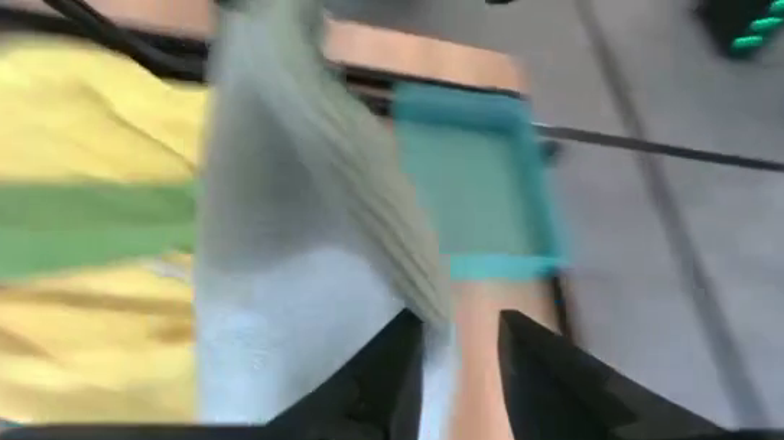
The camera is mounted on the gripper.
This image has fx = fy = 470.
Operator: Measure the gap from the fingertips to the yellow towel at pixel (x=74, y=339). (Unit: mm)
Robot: 423
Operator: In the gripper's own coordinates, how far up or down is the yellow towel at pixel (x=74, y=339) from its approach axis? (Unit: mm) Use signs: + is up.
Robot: -149
